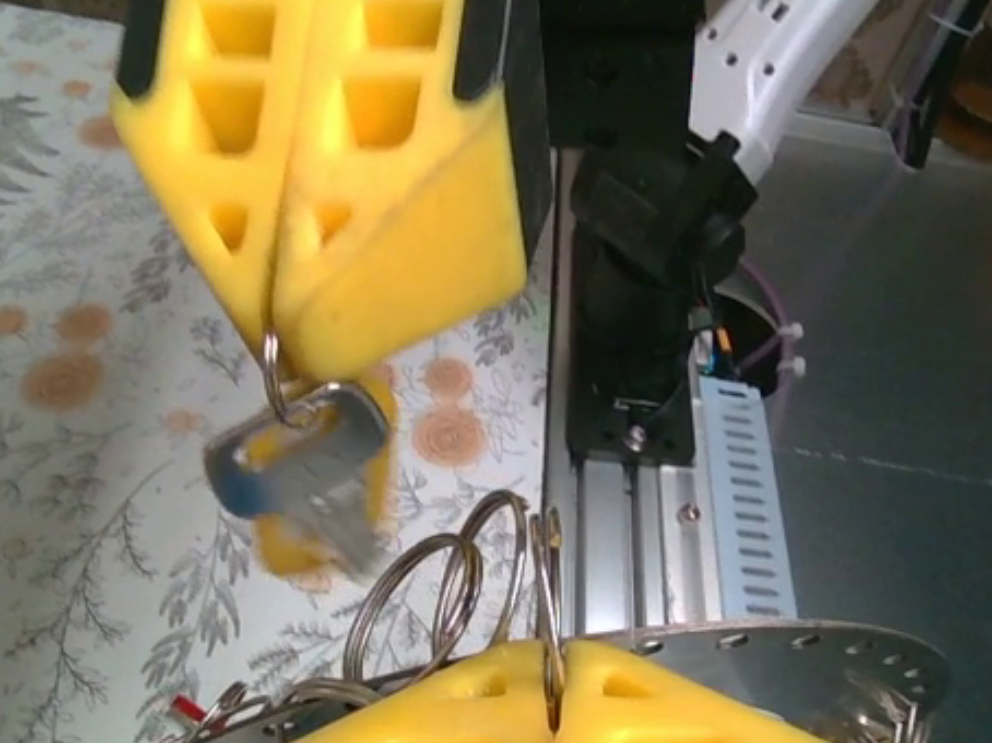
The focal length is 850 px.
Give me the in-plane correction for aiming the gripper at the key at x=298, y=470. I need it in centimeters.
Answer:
left 3.4, then up 1.0
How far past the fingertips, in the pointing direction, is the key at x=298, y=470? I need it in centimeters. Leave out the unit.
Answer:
2.8
